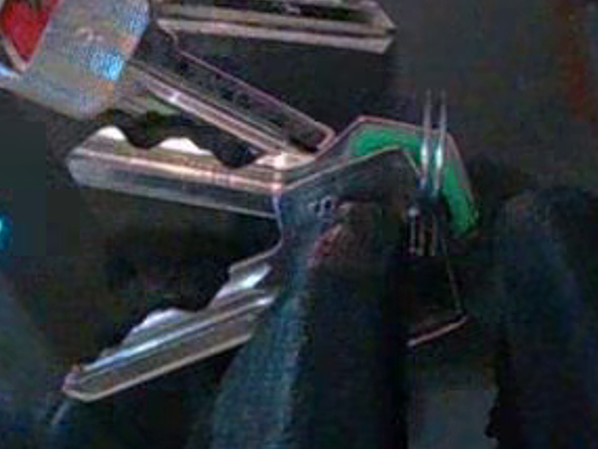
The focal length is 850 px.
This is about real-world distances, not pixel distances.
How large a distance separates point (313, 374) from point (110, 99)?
0.076 meters

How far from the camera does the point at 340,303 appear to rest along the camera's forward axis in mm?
73

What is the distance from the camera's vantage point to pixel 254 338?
7.6cm

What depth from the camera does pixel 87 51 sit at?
127mm

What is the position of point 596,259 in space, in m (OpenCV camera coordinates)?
(0.027, 0.003, 0.075)

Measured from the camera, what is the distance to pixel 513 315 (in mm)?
78

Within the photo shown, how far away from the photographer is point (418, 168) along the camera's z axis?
0.375 ft

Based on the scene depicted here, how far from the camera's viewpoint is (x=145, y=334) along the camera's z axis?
12.5 cm

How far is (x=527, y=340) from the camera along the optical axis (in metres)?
0.073

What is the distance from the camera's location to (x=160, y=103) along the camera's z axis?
13.6 centimetres

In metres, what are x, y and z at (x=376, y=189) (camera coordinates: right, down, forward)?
(0.011, -0.005, 0.118)

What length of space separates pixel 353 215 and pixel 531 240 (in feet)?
0.065

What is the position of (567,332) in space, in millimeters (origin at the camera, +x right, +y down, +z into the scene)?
(22, 9, 68)

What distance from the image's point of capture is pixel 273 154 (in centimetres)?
13.5

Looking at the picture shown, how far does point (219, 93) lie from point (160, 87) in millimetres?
11

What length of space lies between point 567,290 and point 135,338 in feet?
0.233
